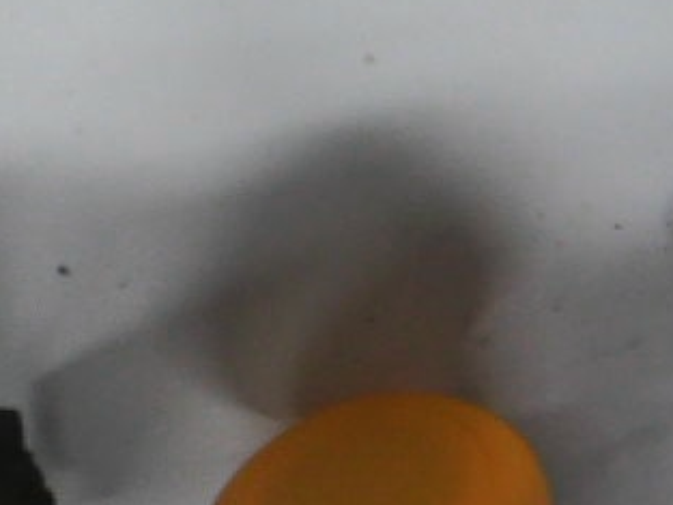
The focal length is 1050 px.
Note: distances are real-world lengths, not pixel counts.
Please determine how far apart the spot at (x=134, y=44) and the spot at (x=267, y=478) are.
Approximately 4.8cm.
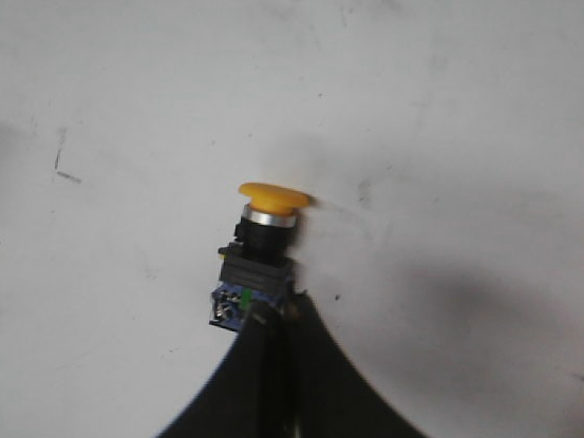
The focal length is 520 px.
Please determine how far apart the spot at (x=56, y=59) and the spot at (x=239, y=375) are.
Approximately 28.9cm.
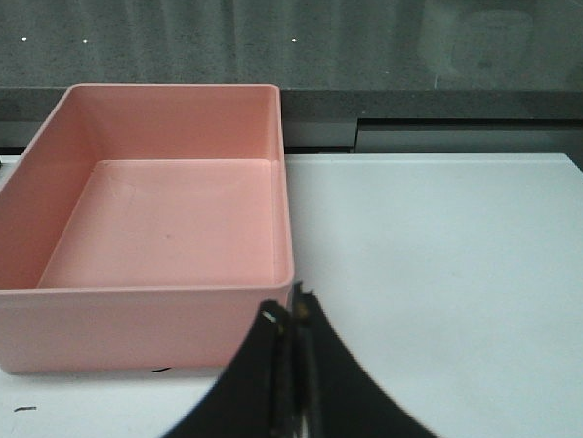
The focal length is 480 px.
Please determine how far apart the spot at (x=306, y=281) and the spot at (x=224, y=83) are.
Approximately 27.5cm.
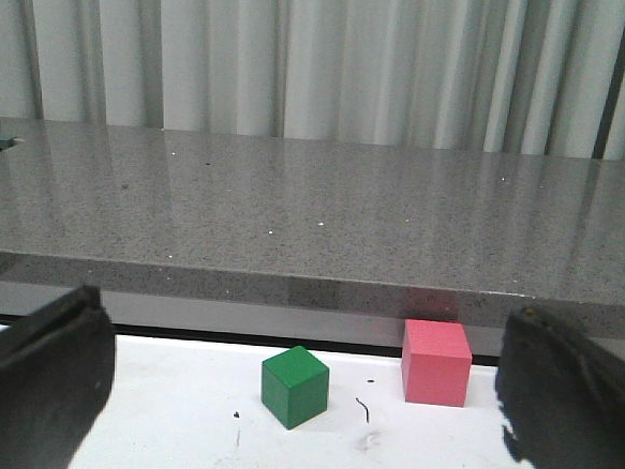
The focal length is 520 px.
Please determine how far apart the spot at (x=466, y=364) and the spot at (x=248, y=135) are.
Approximately 80.5cm.
